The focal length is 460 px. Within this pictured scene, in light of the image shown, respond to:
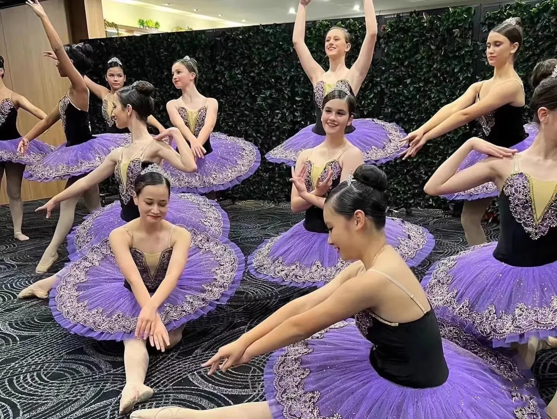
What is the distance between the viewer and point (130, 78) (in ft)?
18.6

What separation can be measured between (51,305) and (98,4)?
491 centimetres

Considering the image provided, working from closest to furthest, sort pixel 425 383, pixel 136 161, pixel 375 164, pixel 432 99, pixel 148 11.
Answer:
pixel 425 383
pixel 136 161
pixel 375 164
pixel 432 99
pixel 148 11

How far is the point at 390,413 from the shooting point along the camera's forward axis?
1.26m

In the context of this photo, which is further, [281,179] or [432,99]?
[281,179]

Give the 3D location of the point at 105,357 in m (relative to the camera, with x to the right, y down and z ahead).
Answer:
(-0.85, 0.73, 2.27)

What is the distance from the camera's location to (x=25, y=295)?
2988 millimetres

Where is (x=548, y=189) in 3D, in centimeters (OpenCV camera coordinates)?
(99, -7, 170)

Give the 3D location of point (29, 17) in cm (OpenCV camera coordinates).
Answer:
(-317, -245, 589)

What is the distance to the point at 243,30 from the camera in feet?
16.3

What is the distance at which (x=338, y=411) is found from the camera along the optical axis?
1.29 m

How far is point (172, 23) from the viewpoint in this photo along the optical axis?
959 cm

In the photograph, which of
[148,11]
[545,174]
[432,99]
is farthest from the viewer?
[148,11]

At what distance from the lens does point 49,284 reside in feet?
9.90

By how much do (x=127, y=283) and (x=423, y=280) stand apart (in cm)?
142

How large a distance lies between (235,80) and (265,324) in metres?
4.13

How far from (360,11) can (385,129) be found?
27.7 feet

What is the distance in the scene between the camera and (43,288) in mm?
2996

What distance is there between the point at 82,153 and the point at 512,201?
116 inches

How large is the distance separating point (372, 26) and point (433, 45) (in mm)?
1496

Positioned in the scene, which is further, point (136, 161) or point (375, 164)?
point (375, 164)

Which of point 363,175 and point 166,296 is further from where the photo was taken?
point 166,296

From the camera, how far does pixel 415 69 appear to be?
14.1 feet
